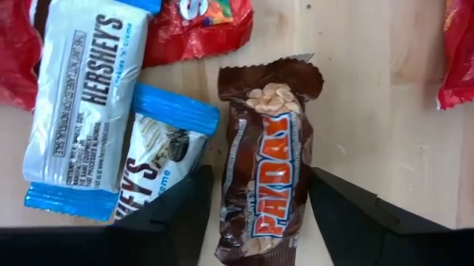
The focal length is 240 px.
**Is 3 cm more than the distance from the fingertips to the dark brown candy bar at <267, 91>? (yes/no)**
no

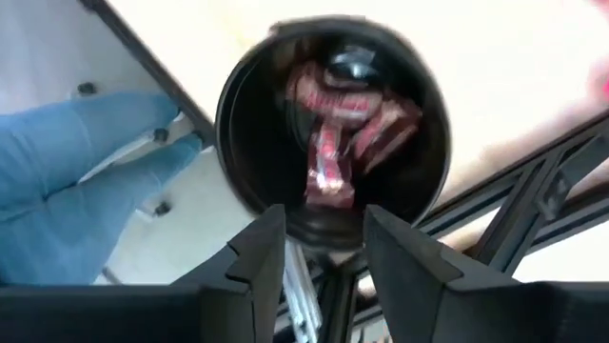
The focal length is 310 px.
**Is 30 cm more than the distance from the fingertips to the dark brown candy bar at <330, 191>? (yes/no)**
yes

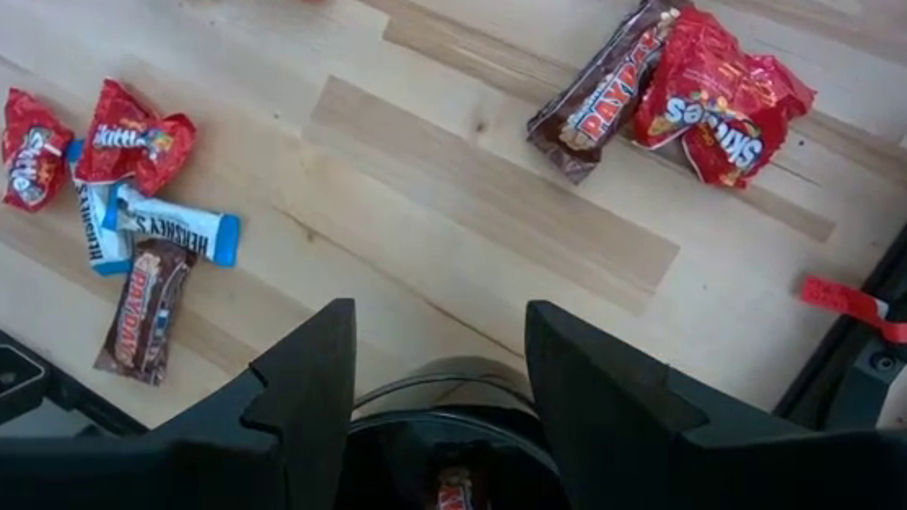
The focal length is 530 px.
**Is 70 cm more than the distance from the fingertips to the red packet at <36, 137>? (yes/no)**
yes

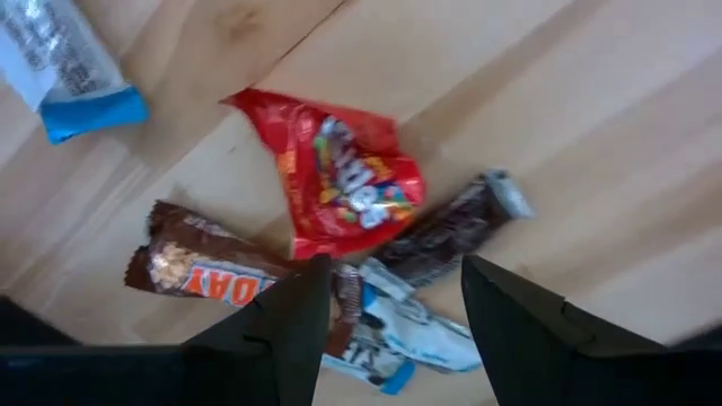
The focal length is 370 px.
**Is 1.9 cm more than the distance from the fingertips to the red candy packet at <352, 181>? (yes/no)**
no

